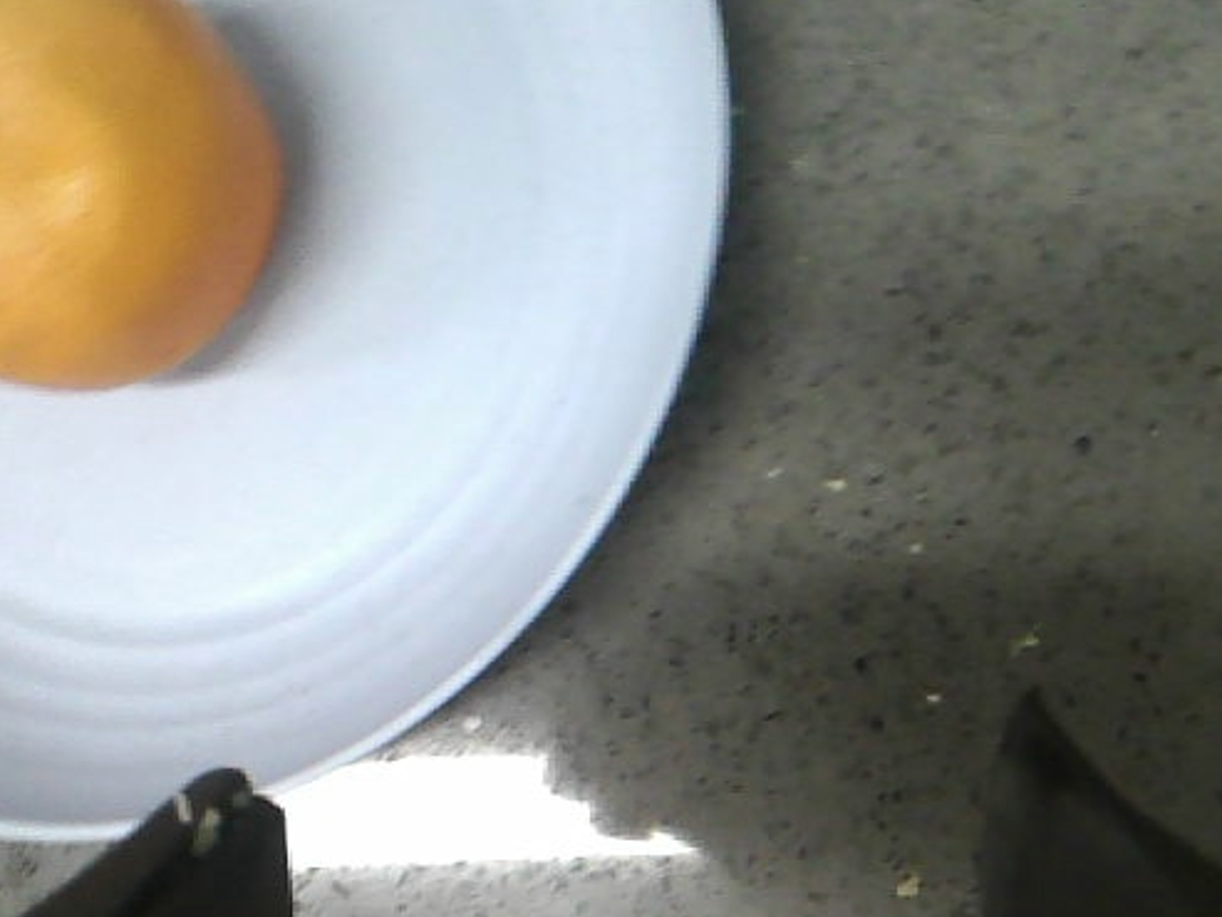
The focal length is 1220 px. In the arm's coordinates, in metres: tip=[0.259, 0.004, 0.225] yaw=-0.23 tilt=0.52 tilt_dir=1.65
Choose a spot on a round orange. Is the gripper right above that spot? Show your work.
Round orange: pixel (50, 169)
Spot straight below the gripper: (737, 763)
Error right in the picture ~ -0.097 m
Error up in the picture ~ 0.098 m
Picture right, in the arm's axes = (cos(yaw), sin(yaw)) = (cos(-0.23), sin(-0.23)) = (0.974, -0.228)
Picture up, in the arm's axes = (-sin(yaw), cos(yaw)) = (0.228, 0.974)
Move = error right * picture right + error up * picture up = -0.097 * (0.974, -0.228) + 0.098 * (0.228, 0.974) = (-0.072, 0.118) m
Goal = tip + move = (0.259, 0.004) + (-0.072, 0.118) = (0.187, 0.122) m
Length of the move = sqrt((-0.072)**2 + 0.118**2) = 0.138 m
Lined up (within 0.02 m)? 0.138 >= 0.02, so no
